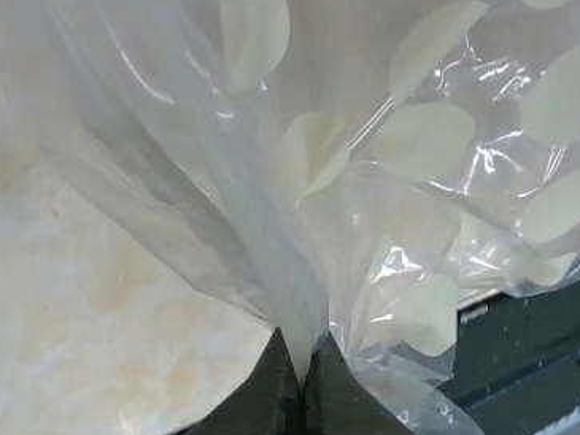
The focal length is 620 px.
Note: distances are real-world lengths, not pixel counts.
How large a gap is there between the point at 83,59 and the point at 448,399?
265 mm

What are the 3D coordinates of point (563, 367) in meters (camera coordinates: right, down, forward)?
(0.174, 0.095, 0.383)

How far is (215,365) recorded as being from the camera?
281mm

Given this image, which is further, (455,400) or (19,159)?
(455,400)

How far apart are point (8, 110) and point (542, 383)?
335mm

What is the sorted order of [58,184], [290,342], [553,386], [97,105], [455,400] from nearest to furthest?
[290,342]
[97,105]
[58,184]
[455,400]
[553,386]

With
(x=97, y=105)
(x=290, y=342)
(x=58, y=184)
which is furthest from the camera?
(x=58, y=184)

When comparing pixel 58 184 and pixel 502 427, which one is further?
pixel 502 427

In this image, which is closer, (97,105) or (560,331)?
(97,105)

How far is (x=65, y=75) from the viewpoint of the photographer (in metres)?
0.20

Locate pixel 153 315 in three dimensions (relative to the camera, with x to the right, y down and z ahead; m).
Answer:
(-0.057, 0.041, 0.260)

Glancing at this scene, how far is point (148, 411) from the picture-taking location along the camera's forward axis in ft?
0.90

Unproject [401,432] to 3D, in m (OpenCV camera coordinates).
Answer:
(0.015, 0.030, 0.084)

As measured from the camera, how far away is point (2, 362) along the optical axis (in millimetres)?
239

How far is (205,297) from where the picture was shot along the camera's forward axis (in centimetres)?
26.8

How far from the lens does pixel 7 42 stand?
20.5 cm

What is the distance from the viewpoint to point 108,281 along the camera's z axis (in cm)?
24.7

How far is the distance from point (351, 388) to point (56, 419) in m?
0.20

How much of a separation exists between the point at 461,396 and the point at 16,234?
25.8 cm

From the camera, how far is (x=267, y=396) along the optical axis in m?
0.10

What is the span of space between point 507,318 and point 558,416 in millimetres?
105

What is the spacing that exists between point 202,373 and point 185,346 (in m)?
0.02

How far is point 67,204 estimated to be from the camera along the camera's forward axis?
23.1 centimetres
